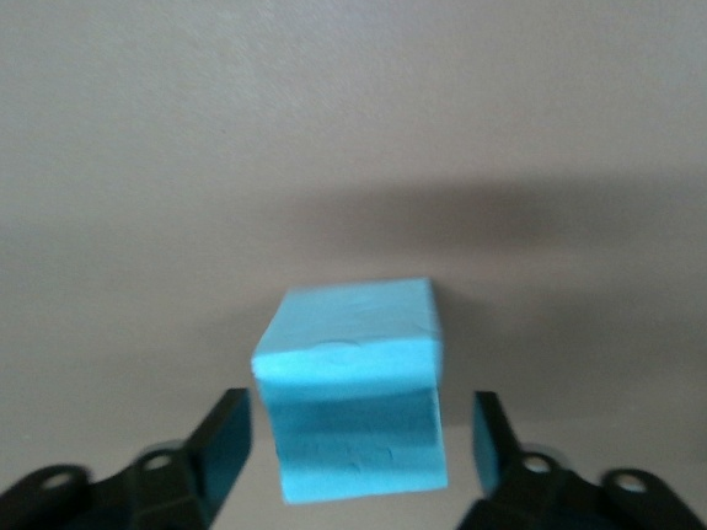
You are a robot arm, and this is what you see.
I'd like to know the width of the blue block at 348,354.
=> 6.1 centimetres wide.
Depth estimate for the blue block at 348,354, please.
=> I'd say 16.2 centimetres.
